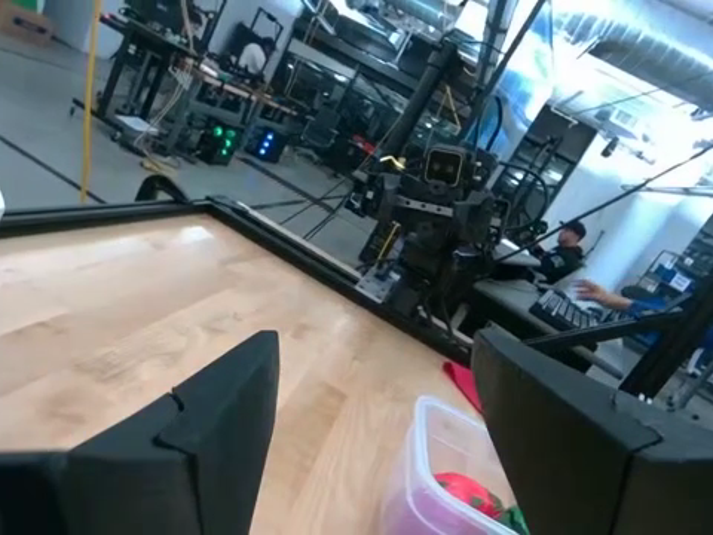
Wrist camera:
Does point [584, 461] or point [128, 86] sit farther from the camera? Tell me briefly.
Probably point [128, 86].

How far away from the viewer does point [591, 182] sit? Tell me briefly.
4.31 m from the camera.

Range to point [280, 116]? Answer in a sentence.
It's about 4.59 m away.

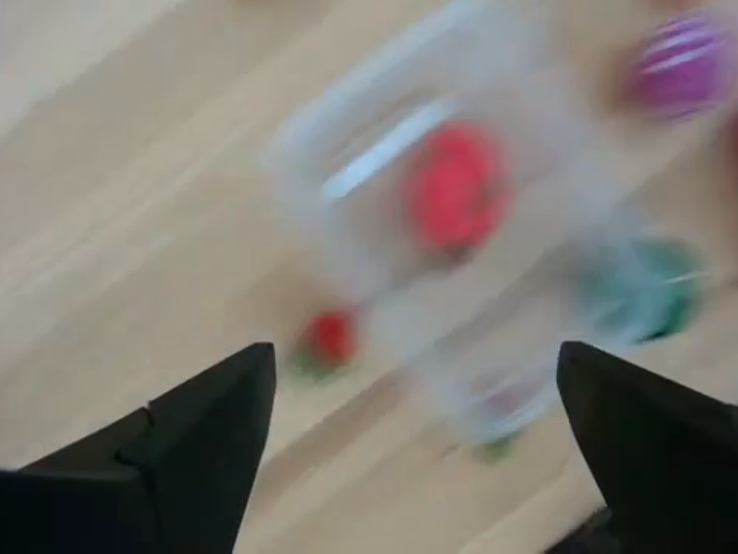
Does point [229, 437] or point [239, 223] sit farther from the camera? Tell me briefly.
Probably point [239, 223].

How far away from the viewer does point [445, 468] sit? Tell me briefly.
0.33 m from the camera.

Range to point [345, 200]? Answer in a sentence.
It's about 0.29 m away.

